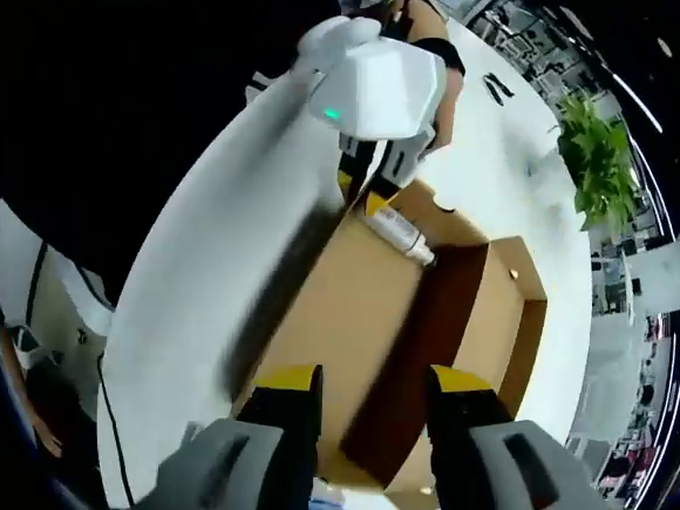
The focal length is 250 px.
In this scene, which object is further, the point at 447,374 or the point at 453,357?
the point at 453,357

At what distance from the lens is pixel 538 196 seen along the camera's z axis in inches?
19.73

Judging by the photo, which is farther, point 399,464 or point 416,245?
point 416,245

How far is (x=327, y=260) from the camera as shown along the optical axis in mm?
282

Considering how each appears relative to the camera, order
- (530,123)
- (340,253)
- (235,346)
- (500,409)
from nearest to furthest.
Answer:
(500,409), (235,346), (340,253), (530,123)

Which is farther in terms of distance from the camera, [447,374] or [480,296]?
[480,296]

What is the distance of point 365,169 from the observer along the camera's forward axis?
250mm

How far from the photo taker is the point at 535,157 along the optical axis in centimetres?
56.7

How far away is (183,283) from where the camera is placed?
227mm

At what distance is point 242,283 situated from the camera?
0.248m

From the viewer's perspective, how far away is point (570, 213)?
59.4 cm

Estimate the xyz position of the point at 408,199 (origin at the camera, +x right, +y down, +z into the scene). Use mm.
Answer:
(76, -62, 264)

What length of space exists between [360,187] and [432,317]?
0.172 metres

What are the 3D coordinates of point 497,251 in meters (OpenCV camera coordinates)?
(0.188, -0.005, 0.253)

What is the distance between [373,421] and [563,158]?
678mm

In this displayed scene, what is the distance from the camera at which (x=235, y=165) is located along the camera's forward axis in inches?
10.74

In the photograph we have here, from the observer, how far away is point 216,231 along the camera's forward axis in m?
0.251

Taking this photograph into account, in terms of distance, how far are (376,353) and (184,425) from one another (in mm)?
249

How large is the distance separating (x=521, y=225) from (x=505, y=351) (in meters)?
0.315

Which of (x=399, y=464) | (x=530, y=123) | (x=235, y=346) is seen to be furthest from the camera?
(x=530, y=123)

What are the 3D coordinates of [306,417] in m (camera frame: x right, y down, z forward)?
(-0.012, 0.052, 0.067)

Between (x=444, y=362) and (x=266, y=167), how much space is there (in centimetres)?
30.0

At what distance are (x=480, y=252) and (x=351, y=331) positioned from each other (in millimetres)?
175
